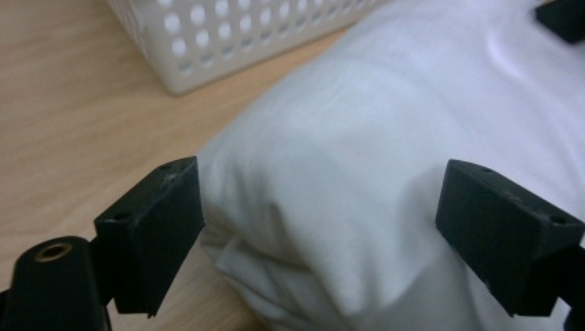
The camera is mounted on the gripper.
**Question:** the depth at the spot at (82, 235)? In cm, please.
**Answer:** The distance between the lens and the spot at (82, 235) is 15.4 cm.

**Question:** the depth at the spot at (109, 259)? In cm, please.
**Answer:** The distance between the lens and the spot at (109, 259) is 6.4 cm.

**Question:** the depth at the spot at (254, 261)? In cm, please.
**Answer:** The distance between the lens and the spot at (254, 261) is 10.5 cm.

**Question:** the depth at the spot at (124, 99)? In cm, please.
**Answer:** The distance between the lens and the spot at (124, 99) is 20.1 cm.

**Question:** the depth at the spot at (178, 204)? In cm, please.
**Answer:** The distance between the lens and the spot at (178, 204) is 8.2 cm.

